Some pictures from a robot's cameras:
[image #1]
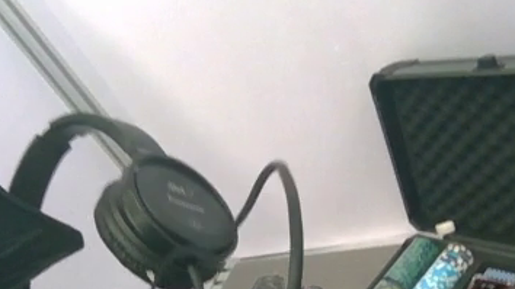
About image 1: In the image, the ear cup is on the left.
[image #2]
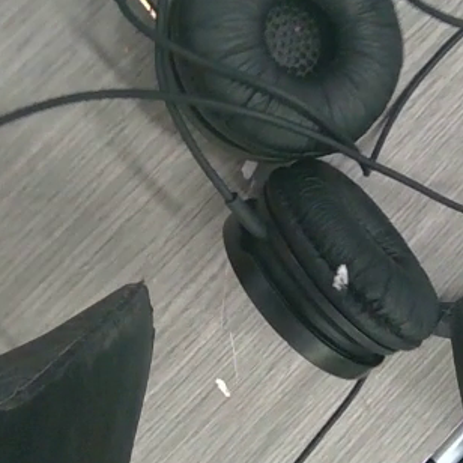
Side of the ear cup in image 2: right.
